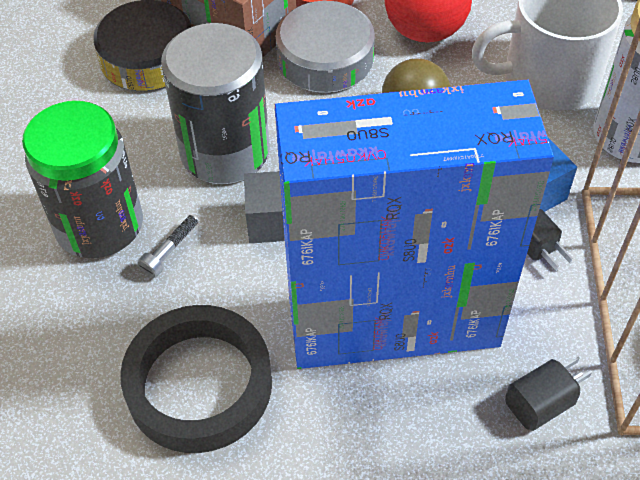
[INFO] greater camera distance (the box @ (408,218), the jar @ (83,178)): jar
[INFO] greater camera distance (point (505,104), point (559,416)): point (559,416)
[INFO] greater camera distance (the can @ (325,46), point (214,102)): can @ (325,46)
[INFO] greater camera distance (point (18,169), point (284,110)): point (18,169)
